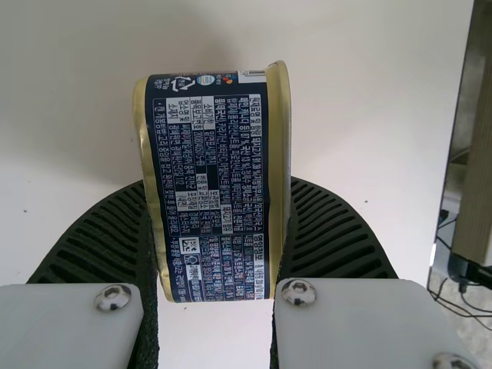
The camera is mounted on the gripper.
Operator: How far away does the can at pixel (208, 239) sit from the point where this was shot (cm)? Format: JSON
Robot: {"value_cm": 10.1}
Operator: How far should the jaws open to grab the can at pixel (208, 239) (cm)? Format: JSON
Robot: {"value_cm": 4.6}
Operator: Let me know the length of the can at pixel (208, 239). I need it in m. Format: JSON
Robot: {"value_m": 0.079}
